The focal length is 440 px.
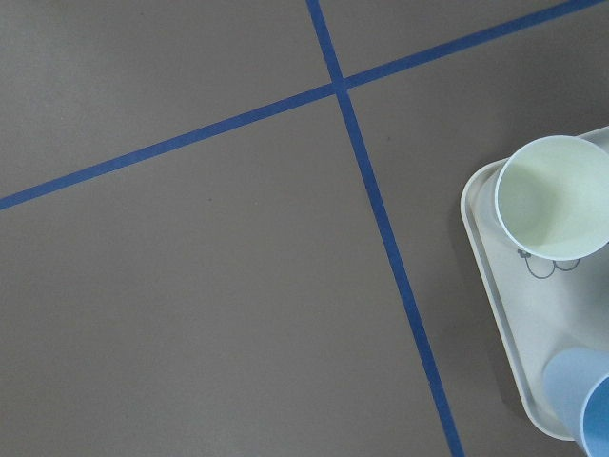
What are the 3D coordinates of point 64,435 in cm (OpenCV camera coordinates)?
(-21.3, 18.1, 39.0)

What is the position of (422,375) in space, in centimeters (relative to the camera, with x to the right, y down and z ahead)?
(9.5, 11.7, 35.9)

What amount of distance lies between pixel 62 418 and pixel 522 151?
0.433m

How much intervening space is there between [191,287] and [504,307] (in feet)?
0.847

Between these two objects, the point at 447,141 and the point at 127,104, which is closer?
the point at 447,141

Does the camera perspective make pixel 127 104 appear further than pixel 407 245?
Yes

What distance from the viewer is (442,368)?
0.358 meters

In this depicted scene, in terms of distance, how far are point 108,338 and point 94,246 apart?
0.082m

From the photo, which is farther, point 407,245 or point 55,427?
point 55,427

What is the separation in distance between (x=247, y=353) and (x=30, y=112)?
0.291 m

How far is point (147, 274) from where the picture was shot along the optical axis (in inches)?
15.12

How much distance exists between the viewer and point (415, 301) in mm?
360

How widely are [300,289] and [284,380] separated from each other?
0.253ft

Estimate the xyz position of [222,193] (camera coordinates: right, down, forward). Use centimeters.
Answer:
(-7.1, -3.2, 37.8)

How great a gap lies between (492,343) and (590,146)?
0.548ft

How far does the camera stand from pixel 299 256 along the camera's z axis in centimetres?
37.1

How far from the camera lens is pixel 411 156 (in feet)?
1.190

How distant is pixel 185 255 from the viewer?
0.381 m

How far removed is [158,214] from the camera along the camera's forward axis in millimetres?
384

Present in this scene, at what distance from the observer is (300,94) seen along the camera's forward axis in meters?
0.373

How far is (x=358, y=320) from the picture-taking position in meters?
0.365
